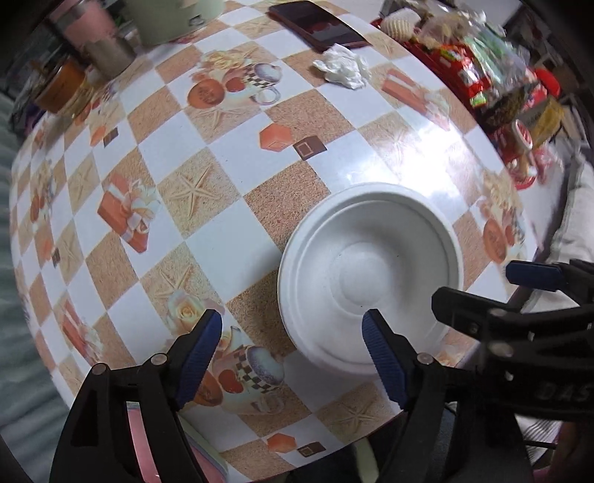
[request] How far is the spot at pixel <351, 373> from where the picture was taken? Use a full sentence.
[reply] The camera is separated from the spot at pixel <351, 373> by 138 millimetres.
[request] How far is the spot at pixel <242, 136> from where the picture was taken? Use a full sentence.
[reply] The camera is separated from the spot at pixel <242, 136> by 192 millimetres.
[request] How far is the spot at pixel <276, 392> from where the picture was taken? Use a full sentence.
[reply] The camera is separated from the spot at pixel <276, 392> by 181 millimetres.
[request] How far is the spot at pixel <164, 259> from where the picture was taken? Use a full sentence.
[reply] The camera is separated from the spot at pixel <164, 259> by 186 millimetres.
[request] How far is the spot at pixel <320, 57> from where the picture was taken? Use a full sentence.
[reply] The camera is separated from the spot at pixel <320, 57> by 200 millimetres.
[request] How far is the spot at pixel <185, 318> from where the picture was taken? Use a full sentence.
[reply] The camera is separated from the spot at pixel <185, 318> by 184 millimetres.
